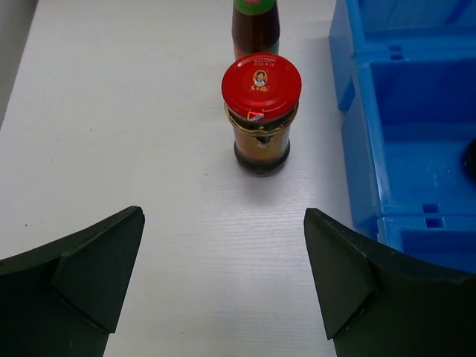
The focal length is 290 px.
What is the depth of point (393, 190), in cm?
33.0
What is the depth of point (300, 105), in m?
0.382
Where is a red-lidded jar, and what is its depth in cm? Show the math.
Pixel: (262, 85)
Opposite edges: (225, 107), (293, 119)
Span in pixels = sqrt((293 - 225)^2 + (119 - 107)^2) = 69 px
True span ≈ 6.0 cm
Distance = focal length * true span / span in pixels = 290 * 6.0 / 69 = 25.2 cm
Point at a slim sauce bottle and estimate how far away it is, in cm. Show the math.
Pixel: (255, 25)
Opposite edges: (232, 29), (280, 29)
Span in pixels = 280 - 232 = 48 px
True span ≈ 5.0 cm
Distance = focal length * true span / span in pixels = 290 * 5.0 / 48 = 30.2 cm
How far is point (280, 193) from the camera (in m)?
0.344
